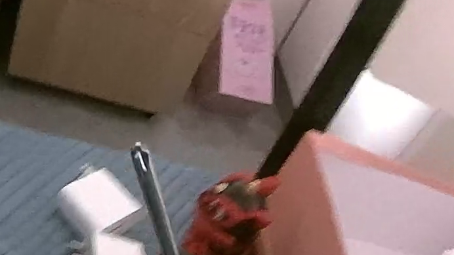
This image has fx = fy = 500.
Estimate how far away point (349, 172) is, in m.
0.465
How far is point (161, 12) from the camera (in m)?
0.953
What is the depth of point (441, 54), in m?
0.408
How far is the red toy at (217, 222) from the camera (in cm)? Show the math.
Real size: about 5.9 cm
Endpoints: (193, 216), (262, 234)
Apparent size = sqrt((262 - 193)^2 + (234 - 216)^2) = 71 px
Depth = focal length * real size / apparent size = 500 * 5.9 / 71 = 41.5 cm
